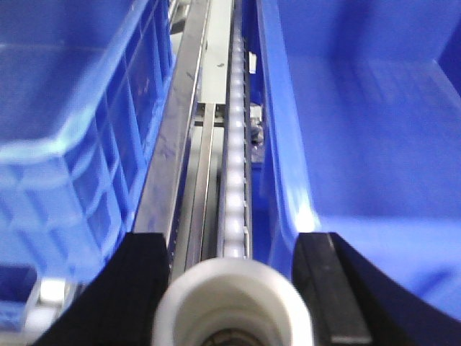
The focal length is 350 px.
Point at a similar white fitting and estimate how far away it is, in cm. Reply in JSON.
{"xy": [234, 303], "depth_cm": 9.4}
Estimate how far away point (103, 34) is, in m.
0.561
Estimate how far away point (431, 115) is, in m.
0.518
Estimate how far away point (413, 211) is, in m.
0.401
